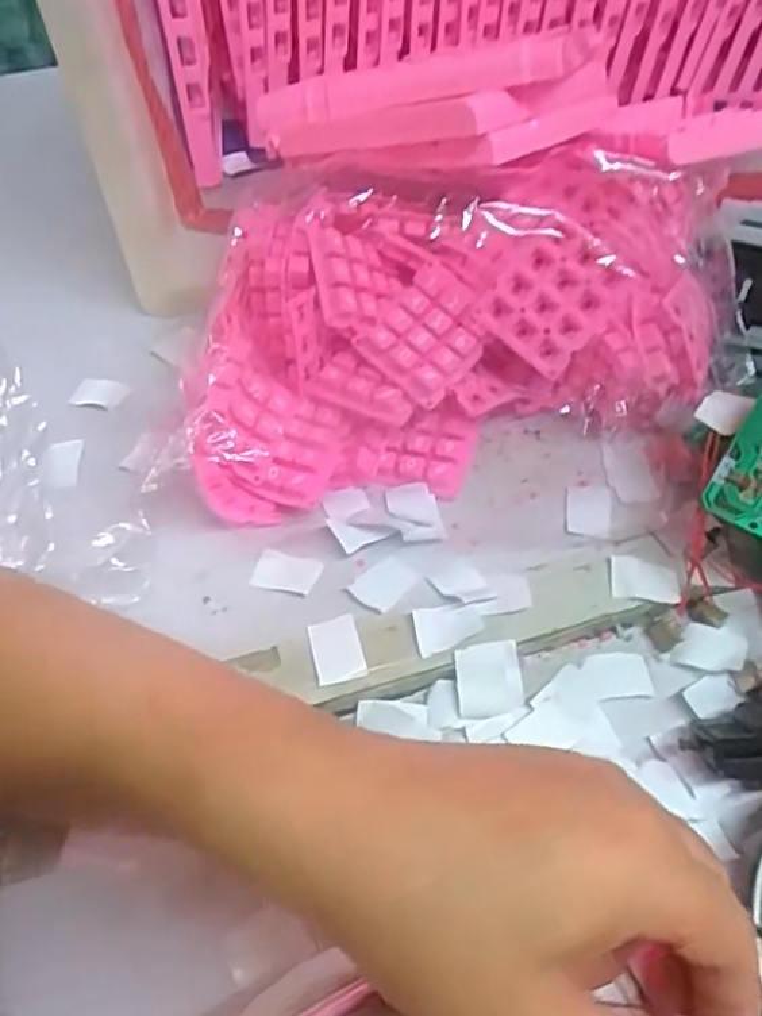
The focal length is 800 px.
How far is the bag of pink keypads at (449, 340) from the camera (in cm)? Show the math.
Opposite edges: (198, 364), (733, 279)
Real size ≈ 26.8 cm
Apparent size = √((733 − 198)² + (364 − 279)²) = 542 px
Depth = focal length × real size ÷ apparent size = 800 × 26.8 ÷ 542 = 39.6 cm
